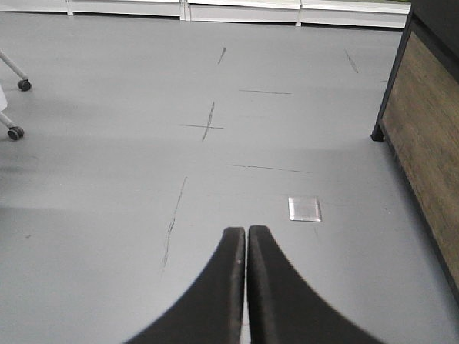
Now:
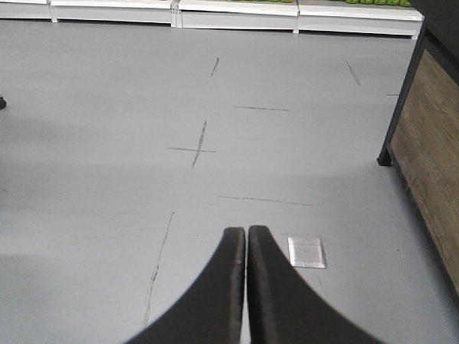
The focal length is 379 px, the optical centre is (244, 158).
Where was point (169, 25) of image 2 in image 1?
[179, 18]
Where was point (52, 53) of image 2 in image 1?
[70, 42]
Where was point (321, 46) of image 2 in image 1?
[322, 38]
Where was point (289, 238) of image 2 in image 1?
[290, 198]
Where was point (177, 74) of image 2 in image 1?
[187, 61]
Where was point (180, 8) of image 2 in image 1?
[189, 2]
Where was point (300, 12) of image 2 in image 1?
[303, 6]
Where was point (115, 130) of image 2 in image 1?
[132, 109]
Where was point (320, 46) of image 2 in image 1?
[321, 38]
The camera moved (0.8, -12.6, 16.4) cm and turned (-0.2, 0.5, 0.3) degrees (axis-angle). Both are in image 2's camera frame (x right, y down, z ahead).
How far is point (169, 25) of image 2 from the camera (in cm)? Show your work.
Same point in image 1: (179, 18)
Lens distortion: small
Without the rotation = (179, 18) rotated by (0.2, -0.5, -0.3) degrees = (175, 17)
Shift in y = 17 - 25 = -8 px, too small to triangulate
Depth by eye: about 302.3 cm
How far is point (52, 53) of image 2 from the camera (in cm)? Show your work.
Same point in image 1: (70, 42)
Lens distortion: small
Without the rotation = (70, 42) rotated by (0.2, -0.5, -0.3) degrees = (65, 41)
Shift in x = 65 - 52 = 13 px
Pixels from centre = 65 - 244 = -179 px
Depth = (focal length * move right - pixels from centre * move ahead) / shift = (379 * 0.8 - (-179) * 16.4) / 13 = (303.2 - (-2935.6)) / 13 = 3238.8 / 13 = 249.1 cm
